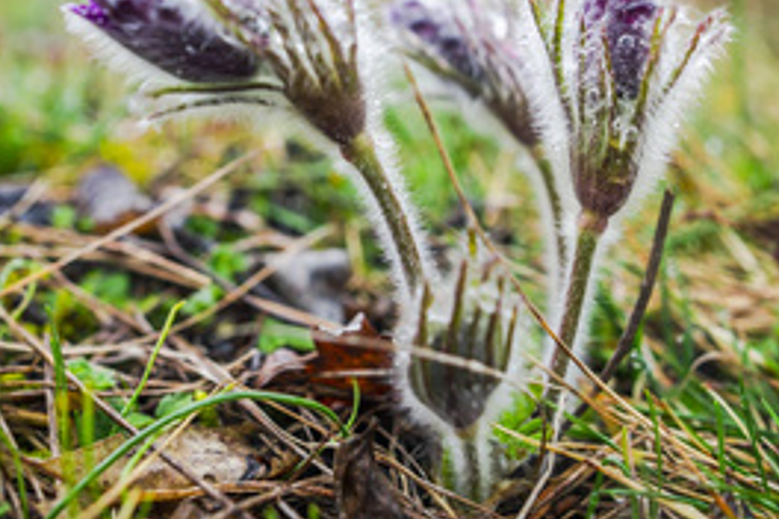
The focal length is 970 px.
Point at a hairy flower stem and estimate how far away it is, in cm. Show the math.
Location: (576, 290)
Opposite edges: (556, 375), (594, 216)
Apparent span = √((594 − 556)² + (375 − 216)²) = 163 px
Actual span ≈ 2.6 cm
Distance = focal length × actual span / apparent span = 970 × 2.6 / 163 = 15.5 cm
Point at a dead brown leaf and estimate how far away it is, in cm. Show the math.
Location: (193, 461)
Opposite edges: (36, 464), (290, 458)
Apparent span = √((290 − 36)² + (464 − 458)²) = 254 px
Actual span ≈ 4.0 cm
Distance = focal length × actual span / apparent span = 970 × 4.0 / 254 = 15.3 cm
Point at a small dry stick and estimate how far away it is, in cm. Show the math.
Location: (644, 290)
Opposite edges: (606, 381), (674, 199)
Apparent span = √((674 − 606)² + (381 − 199)²) = 194 px
Actual span ≈ 3.0 cm
Distance = focal length × actual span / apparent span = 970 × 3.0 / 194 = 15.0 cm
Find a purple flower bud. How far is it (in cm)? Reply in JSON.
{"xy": [160, 19], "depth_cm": 14.4}
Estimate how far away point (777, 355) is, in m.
0.192
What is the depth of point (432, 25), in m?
0.176
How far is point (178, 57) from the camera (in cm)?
14.7
